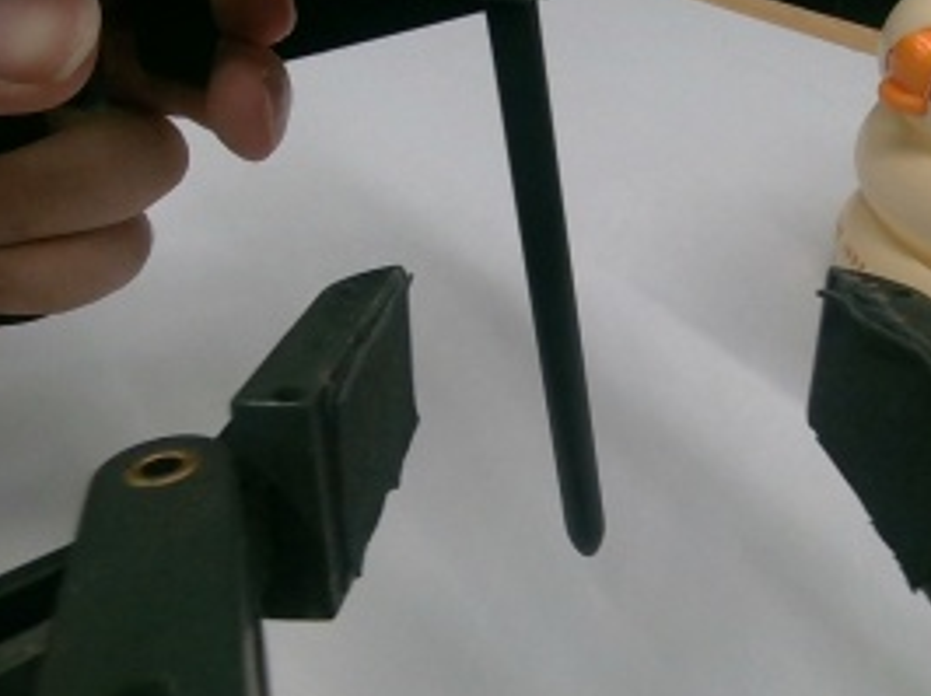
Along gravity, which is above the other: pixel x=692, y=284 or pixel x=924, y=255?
pixel x=924, y=255
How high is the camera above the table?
approx. 15.7 centimetres
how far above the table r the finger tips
approx. 8.3 centimetres
